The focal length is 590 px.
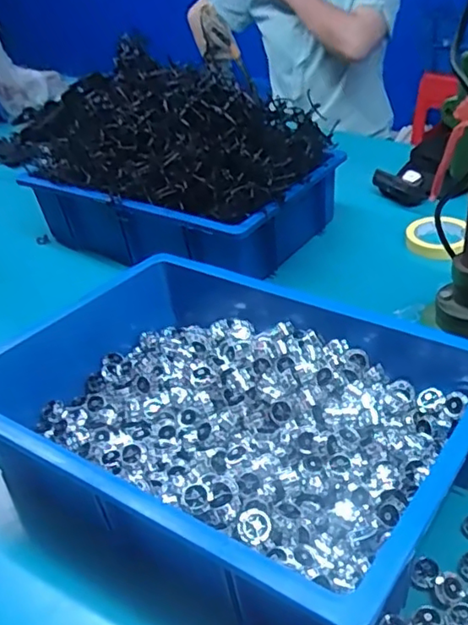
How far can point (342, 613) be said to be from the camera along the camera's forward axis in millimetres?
325

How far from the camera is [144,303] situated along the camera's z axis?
77.5 centimetres

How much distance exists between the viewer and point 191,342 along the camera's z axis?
0.667 meters

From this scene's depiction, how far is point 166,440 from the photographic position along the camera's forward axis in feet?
1.882

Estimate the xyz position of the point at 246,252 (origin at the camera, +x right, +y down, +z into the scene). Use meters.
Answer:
(0.022, -0.076, 0.822)

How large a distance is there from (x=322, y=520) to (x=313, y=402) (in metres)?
0.104

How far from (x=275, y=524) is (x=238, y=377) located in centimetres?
17.3

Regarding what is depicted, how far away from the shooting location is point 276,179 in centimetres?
83.6

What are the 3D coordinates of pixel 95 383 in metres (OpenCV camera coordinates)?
(-0.151, 0.085, 0.685)

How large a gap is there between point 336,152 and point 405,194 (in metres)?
0.166

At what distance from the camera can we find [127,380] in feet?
2.155

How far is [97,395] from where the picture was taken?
66.4cm

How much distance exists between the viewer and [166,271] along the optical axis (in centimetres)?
74.2

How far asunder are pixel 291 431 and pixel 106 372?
0.839ft

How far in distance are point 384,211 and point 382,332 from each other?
490 millimetres

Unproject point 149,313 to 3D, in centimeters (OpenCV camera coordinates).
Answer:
(-10.2, 0.7, 78.0)

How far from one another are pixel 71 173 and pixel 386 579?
33.77 inches

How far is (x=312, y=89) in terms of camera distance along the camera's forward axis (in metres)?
1.632
